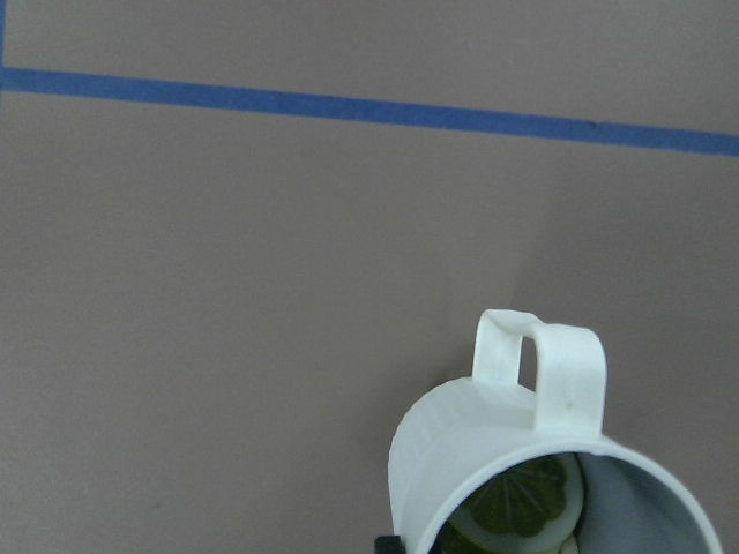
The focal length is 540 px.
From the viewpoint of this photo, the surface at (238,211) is nine inches away.
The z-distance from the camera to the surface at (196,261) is nine inches.
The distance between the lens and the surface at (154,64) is nine inches.
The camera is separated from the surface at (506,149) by nine inches.
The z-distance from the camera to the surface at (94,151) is nine inches.
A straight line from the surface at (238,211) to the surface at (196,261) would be one inch long.
